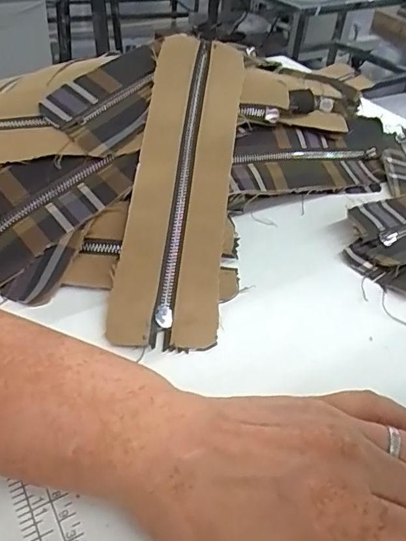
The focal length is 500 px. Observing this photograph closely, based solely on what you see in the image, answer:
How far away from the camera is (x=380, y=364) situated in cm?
30.1

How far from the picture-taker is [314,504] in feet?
0.608

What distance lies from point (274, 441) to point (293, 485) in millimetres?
19

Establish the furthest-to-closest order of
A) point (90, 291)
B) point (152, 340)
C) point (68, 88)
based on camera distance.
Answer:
point (68, 88), point (90, 291), point (152, 340)

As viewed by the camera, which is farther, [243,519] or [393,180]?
[393,180]

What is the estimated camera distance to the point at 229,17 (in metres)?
2.584

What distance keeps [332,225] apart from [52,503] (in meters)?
0.283

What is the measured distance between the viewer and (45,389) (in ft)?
0.678

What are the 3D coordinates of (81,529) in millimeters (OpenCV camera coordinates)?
(-53, 114, 219)

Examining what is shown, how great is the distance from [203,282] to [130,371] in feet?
0.369

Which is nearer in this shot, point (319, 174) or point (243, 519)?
point (243, 519)

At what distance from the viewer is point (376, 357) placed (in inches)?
11.97

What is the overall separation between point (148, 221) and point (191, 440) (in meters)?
0.164

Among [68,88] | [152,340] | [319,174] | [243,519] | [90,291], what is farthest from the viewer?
[319,174]

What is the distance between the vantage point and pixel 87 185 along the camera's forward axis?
1.128 feet

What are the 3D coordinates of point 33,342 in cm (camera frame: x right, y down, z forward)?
(-7.7, 3.2, 22.4)

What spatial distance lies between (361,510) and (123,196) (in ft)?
0.779

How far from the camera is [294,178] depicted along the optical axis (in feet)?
1.318

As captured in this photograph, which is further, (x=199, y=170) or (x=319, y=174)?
(x=319, y=174)

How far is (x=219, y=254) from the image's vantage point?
339 mm

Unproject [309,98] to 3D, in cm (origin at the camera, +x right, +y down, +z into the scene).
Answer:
(9.1, -14.6, 42.2)

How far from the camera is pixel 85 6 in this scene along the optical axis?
258.5cm

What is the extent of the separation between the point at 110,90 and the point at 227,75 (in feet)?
0.295
